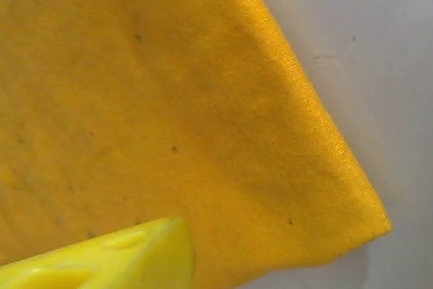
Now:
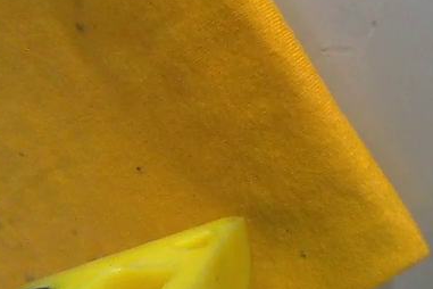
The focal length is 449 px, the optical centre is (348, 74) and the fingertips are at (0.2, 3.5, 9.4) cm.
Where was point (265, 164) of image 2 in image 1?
[264, 147]
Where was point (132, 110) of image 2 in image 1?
[171, 102]
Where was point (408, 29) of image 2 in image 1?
[379, 43]
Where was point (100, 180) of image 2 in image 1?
[146, 156]
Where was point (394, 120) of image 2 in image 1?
[368, 117]
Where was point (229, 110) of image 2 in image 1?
[239, 104]
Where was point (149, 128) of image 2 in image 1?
[182, 116]
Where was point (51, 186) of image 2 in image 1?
[111, 159]
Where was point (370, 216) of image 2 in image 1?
[342, 193]
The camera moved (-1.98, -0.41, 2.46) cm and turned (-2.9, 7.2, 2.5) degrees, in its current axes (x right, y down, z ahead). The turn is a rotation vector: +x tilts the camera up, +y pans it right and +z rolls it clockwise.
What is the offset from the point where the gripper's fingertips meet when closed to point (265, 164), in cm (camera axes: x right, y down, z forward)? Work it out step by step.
Match in image 1: (264, 147)
Lens distortion: small
With the camera's turn undone = (264, 147) rotated by (2.9, -7.2, -2.5) degrees = (208, 131)
Shift in x = 208 - 265 = -57 px
Pixels from centre = 208 - 348 = -140 px
Depth = (focal length * move right - pixels from centre * move ahead) / shift = (449 * (-1.98) - (-140) * 2.46) / (-57) = (-889.02 - (-344.4)) / (-57) = -544.62 / (-57) = 9.6 cm
Right of the camera = (x - centre x) * depth / focal length = (265 - 348) * 9.6 / 449 = -1.8 cm
Down from the camera = (y - centre y) * depth / focal length = (164 - 74) * 9.6 / 449 = 1.9 cm
From the fingertips = (right, down, depth) - fingertips = (-1.8, 1.9, 9.6) - (0.2, 3.5, 9.4) = (-2.0, -1.6, 0.2) cm
Between the fingers? maybe
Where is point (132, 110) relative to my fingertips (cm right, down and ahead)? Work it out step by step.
Match in image 1: (171, 102)
Lens distortion: small
With the camera's turn undone = (171, 102) rotated by (2.9, -7.2, -2.5) degrees = (104, 90)
Shift in x = 104 - 132 = -28 px
Pixels from centre = 104 - 348 = -244 px
Depth = (focal length * move right - pixels from centre * move ahead) / shift = (449 * (-1.98) - (-244) * 2.46) / (-28) = (-889.02 - (-600.24)) / (-28) = -288.78 / (-28) = 10.3 cm
Right of the camera = (x - centre x) * depth / focal length = (132 - 348) * 10.3 / 449 = -5.0 cm
Down from the camera = (y - centre y) * depth / focal length = (110 - 74) * 10.3 / 449 = 0.8 cm
From the fingertips = (right, down, depth) - fingertips = (-5.0, 0.8, 10.3) - (0.2, 3.5, 9.4) = (-5.2, -2.7, 0.9) cm
Between the fingers? no
